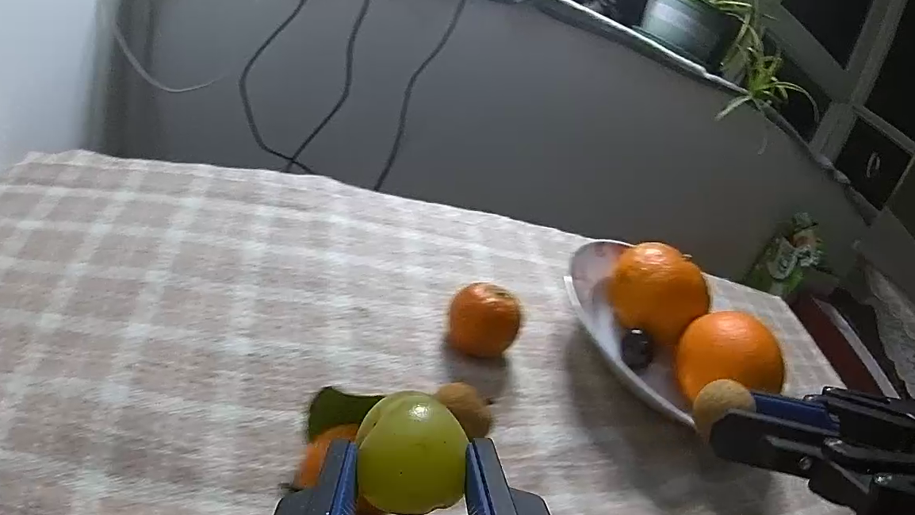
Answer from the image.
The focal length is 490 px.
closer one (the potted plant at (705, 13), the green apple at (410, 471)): green apple
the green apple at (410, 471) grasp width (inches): 1.0
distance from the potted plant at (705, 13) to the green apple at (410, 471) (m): 0.807
